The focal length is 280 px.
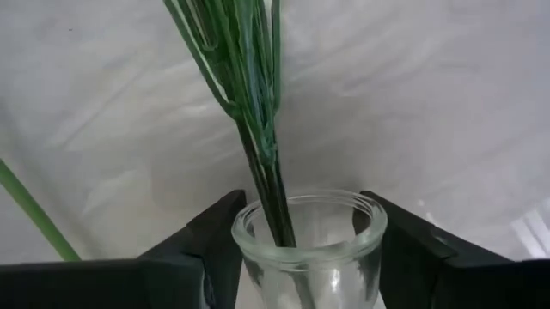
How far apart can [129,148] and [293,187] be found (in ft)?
0.225

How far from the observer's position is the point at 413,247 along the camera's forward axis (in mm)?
70

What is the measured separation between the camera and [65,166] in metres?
0.111

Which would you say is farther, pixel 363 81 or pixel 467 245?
pixel 363 81

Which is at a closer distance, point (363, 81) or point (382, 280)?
point (382, 280)

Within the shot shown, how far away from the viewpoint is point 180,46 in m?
0.102

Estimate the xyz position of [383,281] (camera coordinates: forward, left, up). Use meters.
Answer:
(0.088, -0.034, -0.040)

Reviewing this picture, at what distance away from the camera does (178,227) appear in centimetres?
12.1

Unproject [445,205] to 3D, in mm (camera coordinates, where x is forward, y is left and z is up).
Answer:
(126, -77, -22)

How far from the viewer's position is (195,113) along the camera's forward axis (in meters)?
0.109

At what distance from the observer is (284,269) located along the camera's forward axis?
0.077 meters

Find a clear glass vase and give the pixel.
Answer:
(310, 245)

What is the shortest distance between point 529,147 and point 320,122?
9.4 cm

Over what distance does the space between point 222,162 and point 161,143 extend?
0.025 meters

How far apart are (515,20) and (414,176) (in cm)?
7.1

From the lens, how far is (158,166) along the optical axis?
0.113 meters

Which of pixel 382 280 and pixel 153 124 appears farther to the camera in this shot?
pixel 153 124

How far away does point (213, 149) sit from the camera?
0.113 meters
